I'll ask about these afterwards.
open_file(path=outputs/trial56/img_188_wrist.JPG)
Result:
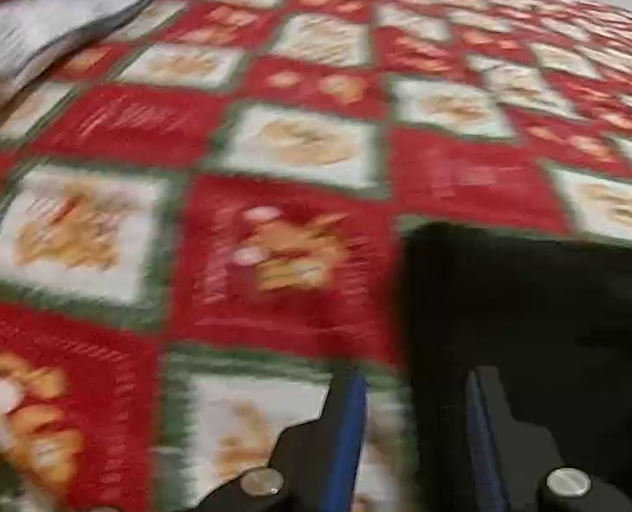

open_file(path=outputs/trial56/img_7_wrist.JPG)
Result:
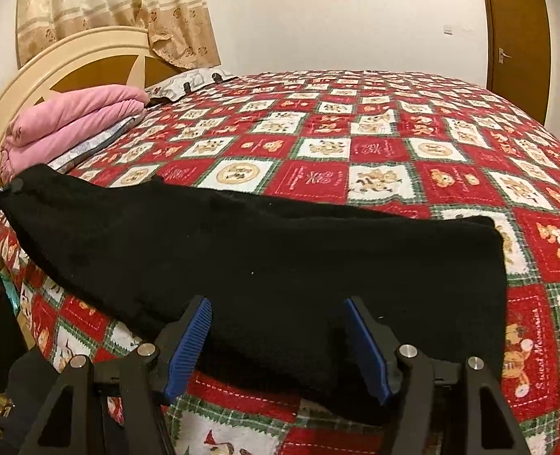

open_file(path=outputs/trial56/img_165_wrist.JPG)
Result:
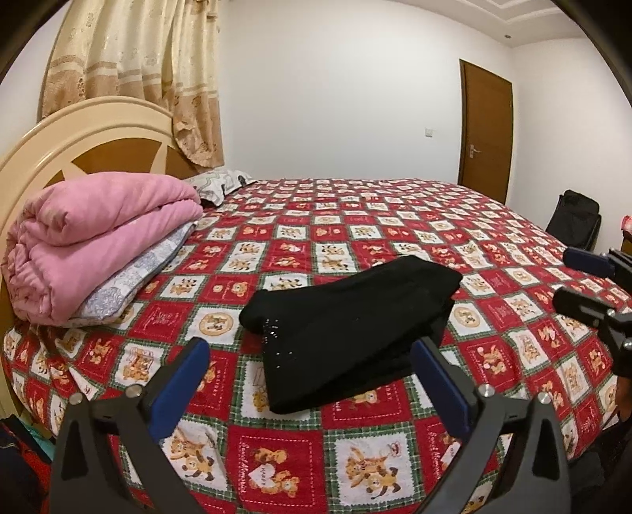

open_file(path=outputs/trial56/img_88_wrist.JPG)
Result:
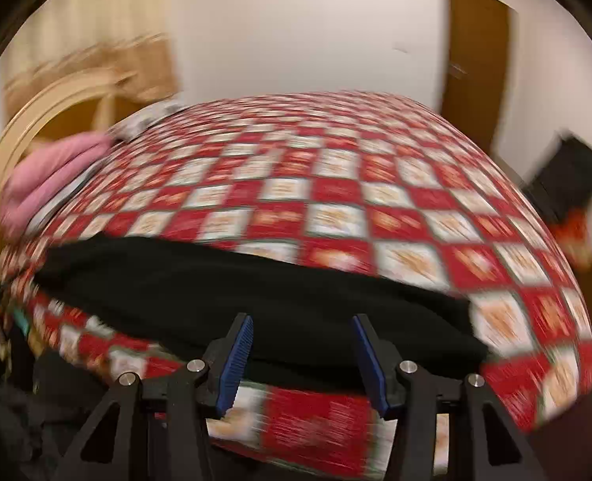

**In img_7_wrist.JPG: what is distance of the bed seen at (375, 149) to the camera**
Roughly 0.332 m.

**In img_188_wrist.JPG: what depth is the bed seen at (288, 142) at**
The depth is 0.287 m.

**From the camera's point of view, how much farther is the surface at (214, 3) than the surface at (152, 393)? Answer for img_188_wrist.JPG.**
By about 0.349 m.

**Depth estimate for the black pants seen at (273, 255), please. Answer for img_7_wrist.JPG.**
It's about 0.170 m away.

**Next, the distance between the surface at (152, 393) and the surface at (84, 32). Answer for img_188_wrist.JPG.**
I'd say 0.296 m.

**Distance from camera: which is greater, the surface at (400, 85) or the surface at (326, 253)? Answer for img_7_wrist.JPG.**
The surface at (400, 85) is deeper.

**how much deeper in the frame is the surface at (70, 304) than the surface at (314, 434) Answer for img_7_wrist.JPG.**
0.094 m.

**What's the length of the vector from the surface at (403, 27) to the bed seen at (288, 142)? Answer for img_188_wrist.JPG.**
Best guess: 0.332 m.

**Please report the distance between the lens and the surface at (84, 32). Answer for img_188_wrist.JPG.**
Depth: 0.344 m.

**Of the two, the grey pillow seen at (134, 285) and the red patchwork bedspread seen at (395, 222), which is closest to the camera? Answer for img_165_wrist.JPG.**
That's the grey pillow.

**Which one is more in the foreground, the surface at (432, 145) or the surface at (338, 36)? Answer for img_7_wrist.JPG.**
The surface at (432, 145) is nearer the lens.

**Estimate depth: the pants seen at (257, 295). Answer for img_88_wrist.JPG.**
Roughly 0.269 m from the viewpoint.

